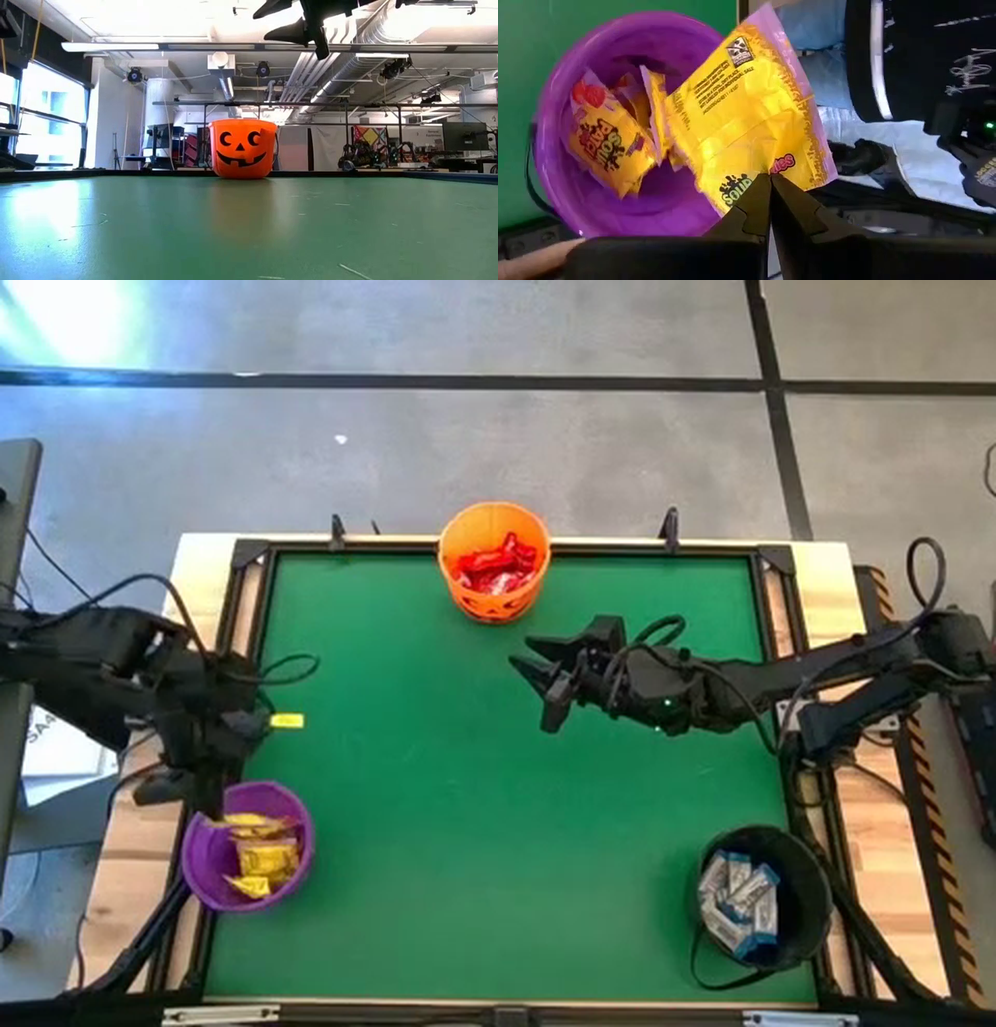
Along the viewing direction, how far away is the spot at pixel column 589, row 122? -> 7.6 inches.
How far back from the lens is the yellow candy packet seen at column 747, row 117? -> 4.4 inches.
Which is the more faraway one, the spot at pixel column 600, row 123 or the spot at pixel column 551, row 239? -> The spot at pixel column 551, row 239.
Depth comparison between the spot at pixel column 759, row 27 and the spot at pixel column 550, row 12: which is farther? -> The spot at pixel column 550, row 12.
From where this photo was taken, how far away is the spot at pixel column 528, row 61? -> 8.4 inches.
